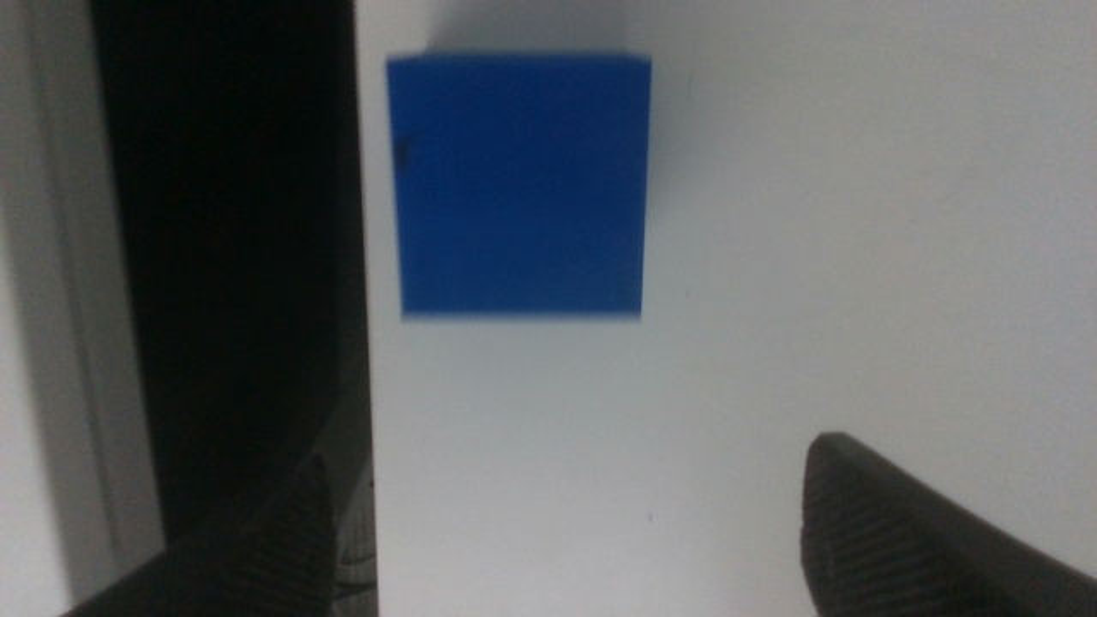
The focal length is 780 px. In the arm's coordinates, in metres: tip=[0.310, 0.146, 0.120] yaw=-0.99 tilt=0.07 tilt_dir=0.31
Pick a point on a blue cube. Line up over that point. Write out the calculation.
Blue cube: at (520, 127)
Going straight down, the gripper lands at: (555, 309)
Offset right in the picture ≈ -0.007 m
Offset up in the picture ≈ 0.056 m
Picture right, in the arm's axes = (cos(yaw), sin(yaw)) = (cos(-0.99), sin(-0.99)) = (0.549, -0.836)
Picture up, in the arm's axes = (-sin(yaw), cos(yaw)) = (0.836, 0.549)
Move = offset right × picture right + offset up × picture up = -0.007 × (0.549, -0.836) + 0.056 × (0.836, 0.549) = (0.043, 0.037) m
Goal = tip + move = (0.310, 0.146) + (0.043, 0.037) = (0.353, 0.183) m
Distance to move = √(0.043² + 0.037²) = 0.057 m
Lined up already (within 0.02 m)? 0.057 ≥ 0.02, so no
